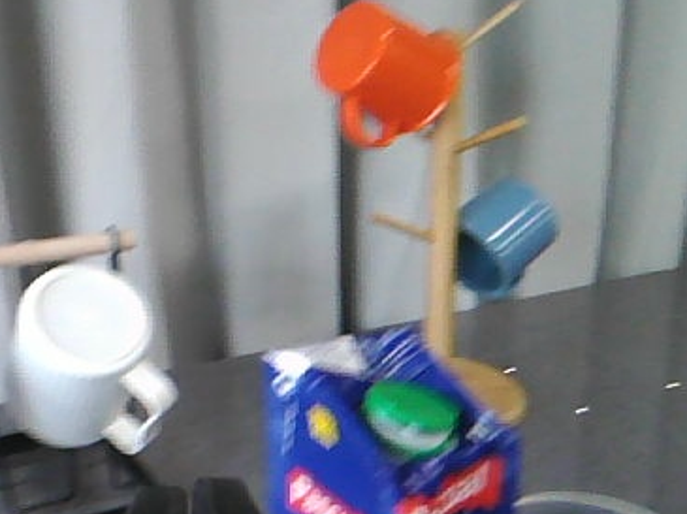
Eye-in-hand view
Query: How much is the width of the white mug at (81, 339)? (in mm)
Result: 78
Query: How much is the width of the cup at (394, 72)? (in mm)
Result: 89
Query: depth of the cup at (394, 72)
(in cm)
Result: 58.7
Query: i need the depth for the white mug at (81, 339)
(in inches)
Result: 20.1
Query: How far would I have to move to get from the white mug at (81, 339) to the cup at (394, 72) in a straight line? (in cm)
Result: 26.2
